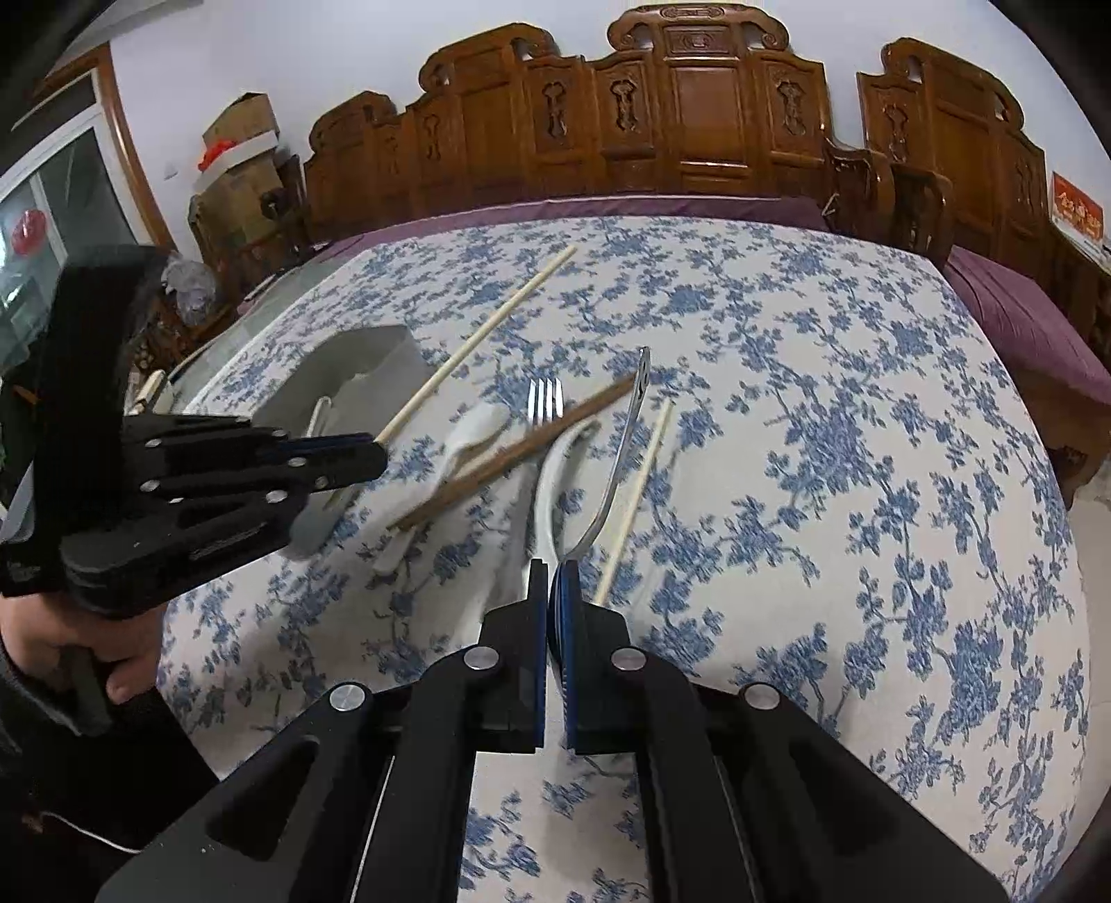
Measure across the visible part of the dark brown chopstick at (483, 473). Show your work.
Actual size ≈ 19.4 cm
Opposite edges: (394, 528), (633, 383)
Size in the image = √((633 - 394)² + (528 - 383)²) = 280 px
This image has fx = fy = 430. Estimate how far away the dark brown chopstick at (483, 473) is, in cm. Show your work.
Distance from the camera = focal length · actual size / size in the image = 430 · 19.4 / 280 = 29.8 cm
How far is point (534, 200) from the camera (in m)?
1.184
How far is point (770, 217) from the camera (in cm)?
79.1
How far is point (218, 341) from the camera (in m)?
0.722
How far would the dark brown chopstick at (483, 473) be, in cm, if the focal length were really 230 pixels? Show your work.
Distance from the camera = focal length · actual size / size in the image = 230 · 19.4 / 280 = 15.9 cm
